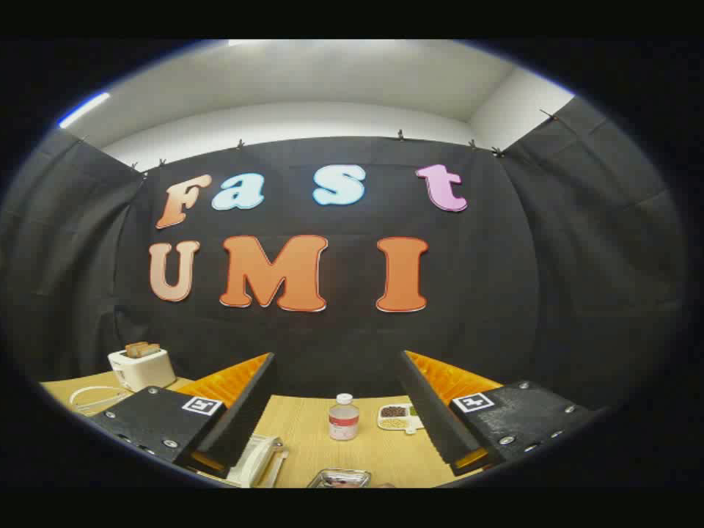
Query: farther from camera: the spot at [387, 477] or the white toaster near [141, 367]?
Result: the white toaster near [141, 367]
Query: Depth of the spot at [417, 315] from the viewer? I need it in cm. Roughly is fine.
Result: around 70 cm
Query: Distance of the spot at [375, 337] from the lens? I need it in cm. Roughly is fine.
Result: around 68 cm
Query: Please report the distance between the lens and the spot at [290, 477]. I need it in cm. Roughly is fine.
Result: around 29 cm
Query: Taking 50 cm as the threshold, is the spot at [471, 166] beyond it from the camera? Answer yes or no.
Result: yes
